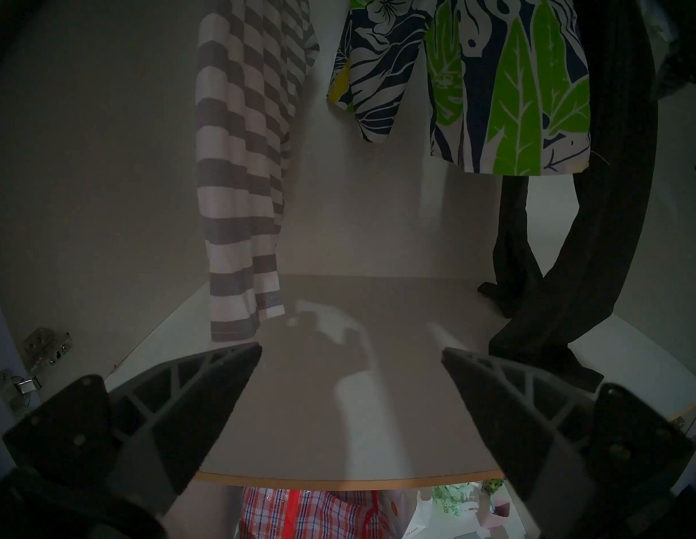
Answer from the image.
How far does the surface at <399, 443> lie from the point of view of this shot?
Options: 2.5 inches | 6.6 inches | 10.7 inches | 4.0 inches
10.7 inches

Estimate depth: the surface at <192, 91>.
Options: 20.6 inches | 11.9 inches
20.6 inches

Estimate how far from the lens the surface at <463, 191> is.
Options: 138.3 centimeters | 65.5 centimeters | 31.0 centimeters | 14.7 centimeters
65.5 centimeters

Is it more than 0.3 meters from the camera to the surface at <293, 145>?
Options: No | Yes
Yes

